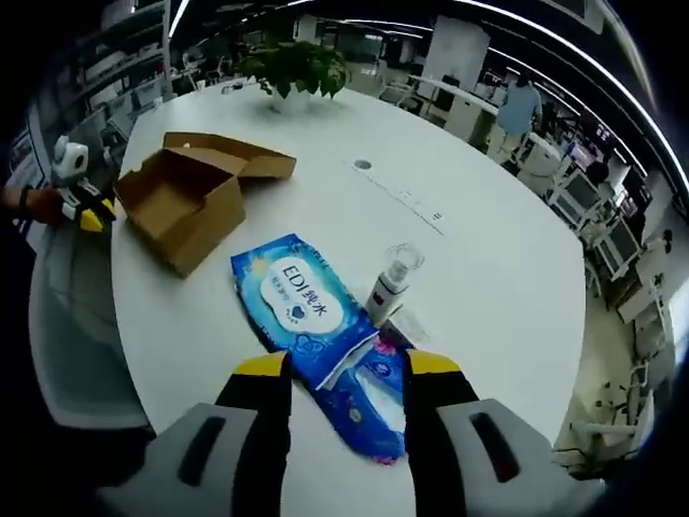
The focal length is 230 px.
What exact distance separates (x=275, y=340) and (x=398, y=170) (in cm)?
46.6

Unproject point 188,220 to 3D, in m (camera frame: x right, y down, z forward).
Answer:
(-0.207, -0.046, 0.247)

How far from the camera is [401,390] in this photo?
0.19 metres

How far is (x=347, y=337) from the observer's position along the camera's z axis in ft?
0.77

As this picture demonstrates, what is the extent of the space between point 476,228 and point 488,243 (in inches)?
1.71

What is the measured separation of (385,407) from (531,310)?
35.7cm

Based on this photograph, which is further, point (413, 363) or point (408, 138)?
point (408, 138)

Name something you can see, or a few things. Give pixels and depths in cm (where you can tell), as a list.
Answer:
- power strip (393, 194): 45.5 cm
- potted plant (293, 67): 51.5 cm
- box (185, 199): 37.7 cm
- grey chair (75, 323)
- small clear bottle (390, 280)

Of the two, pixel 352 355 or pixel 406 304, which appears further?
pixel 406 304

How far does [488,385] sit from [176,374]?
42.6 centimetres

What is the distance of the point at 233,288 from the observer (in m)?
0.29

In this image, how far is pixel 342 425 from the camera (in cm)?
18.4

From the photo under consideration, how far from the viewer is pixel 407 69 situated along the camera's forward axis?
3.85 m

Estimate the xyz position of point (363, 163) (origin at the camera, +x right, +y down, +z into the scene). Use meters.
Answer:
(0.043, -0.221, 0.517)

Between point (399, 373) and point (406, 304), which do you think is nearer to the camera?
point (399, 373)

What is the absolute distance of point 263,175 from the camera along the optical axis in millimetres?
347

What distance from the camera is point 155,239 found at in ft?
0.70

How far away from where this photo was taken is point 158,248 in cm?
24.4
